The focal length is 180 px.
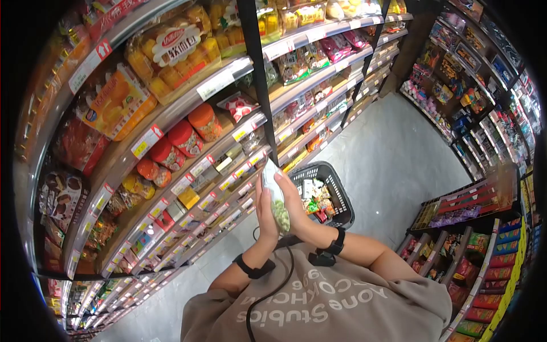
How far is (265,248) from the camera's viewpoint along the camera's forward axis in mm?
388

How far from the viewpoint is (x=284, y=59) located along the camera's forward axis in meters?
0.568

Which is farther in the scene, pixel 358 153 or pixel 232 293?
pixel 358 153

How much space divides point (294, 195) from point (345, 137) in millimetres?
1685

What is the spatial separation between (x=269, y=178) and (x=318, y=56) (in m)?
0.627

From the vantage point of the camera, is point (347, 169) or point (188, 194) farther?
point (347, 169)

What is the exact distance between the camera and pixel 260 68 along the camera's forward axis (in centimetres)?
43.6

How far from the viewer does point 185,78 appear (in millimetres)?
318

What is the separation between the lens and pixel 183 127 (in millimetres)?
471

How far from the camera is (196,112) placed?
473 millimetres

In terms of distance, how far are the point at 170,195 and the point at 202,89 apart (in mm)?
576

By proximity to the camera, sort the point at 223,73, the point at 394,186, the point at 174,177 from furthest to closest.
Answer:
1. the point at 394,186
2. the point at 174,177
3. the point at 223,73

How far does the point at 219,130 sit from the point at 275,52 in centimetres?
32.0

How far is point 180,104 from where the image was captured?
0.350 metres

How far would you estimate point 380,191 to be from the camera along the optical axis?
5.260 feet

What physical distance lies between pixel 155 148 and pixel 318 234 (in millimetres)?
524

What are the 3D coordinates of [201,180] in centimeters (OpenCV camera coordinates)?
(-37.4, 3.0, 77.6)

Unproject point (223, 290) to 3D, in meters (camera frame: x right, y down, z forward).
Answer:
(-0.141, 0.285, 0.346)

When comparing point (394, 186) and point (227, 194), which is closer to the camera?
point (227, 194)

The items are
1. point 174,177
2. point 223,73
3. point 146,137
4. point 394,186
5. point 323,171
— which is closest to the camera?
point 146,137

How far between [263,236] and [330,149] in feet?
5.016

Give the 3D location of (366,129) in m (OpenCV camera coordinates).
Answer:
(1.031, -0.539, 1.865)

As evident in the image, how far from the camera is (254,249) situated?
391 mm
